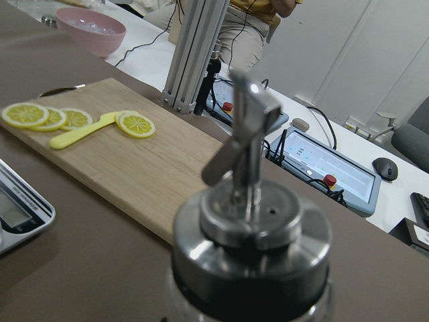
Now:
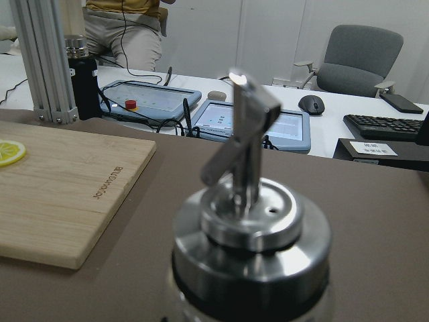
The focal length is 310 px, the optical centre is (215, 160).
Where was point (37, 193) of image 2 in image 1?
[161, 174]
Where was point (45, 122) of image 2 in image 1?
[167, 106]
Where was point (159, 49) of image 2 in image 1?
[259, 55]
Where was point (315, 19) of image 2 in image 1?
[416, 78]
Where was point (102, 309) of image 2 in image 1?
hidden
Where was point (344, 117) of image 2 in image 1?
[413, 193]
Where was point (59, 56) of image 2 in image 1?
[204, 60]
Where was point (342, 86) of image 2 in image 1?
[416, 154]
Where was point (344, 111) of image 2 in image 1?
[414, 187]
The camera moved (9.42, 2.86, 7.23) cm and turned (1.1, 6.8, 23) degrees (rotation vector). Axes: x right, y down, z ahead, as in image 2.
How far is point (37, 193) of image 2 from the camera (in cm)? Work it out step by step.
In image 1: (161, 174)
Lens distortion: small
With the camera's turn undone = (161, 174) rotated by (-1.1, -6.8, -23) degrees = (134, 208)
Disparity in x = 134 - 37 = 97 px
Pixels from centre = 134 - 215 = -81 px
Depth = (focal length × move right - pixels from centre × move ahead) / disparity = (310 × 9.42 - (-81) × 7.23) / 97 = (2920.2 - (-585.63)) / 97 = 3505.83 / 97 = 36.1 cm
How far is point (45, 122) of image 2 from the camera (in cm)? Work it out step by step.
In image 1: (167, 106)
Lens distortion: small
With the camera's turn undone = (167, 106) rotated by (-1.1, -6.8, -23) degrees = (113, 142)
Disparity in x = 113 - 45 = 68 px
Pixels from centre = 113 - 215 = -102 px
Depth = (focal length × move right - pixels from centre × move ahead) / disparity = (310 × 9.42 - (-102) × 7.23) / 68 = (2920.2 - (-737.46)) / 68 = 3657.66 / 68 = 53.8 cm
